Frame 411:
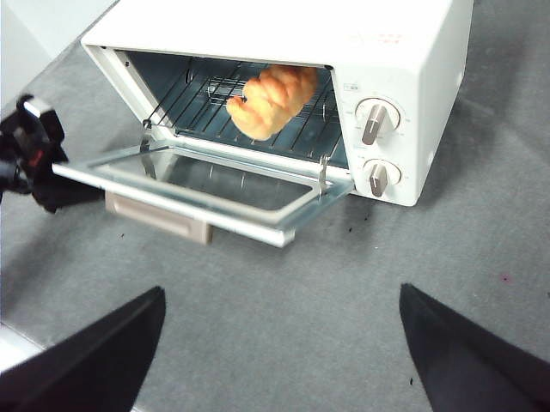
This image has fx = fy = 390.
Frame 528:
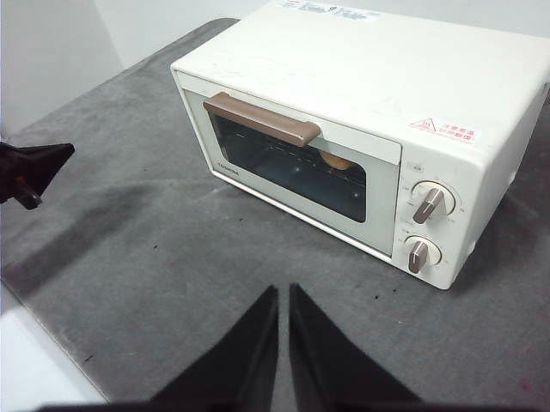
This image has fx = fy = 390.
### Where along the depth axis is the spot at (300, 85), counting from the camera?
15.2 inches

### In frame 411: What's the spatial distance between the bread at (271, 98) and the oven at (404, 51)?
5.5 inches

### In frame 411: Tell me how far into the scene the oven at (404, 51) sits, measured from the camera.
10.9 inches

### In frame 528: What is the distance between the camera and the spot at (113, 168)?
26.1 inches

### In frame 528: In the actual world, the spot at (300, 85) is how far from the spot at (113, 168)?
16.5 inches

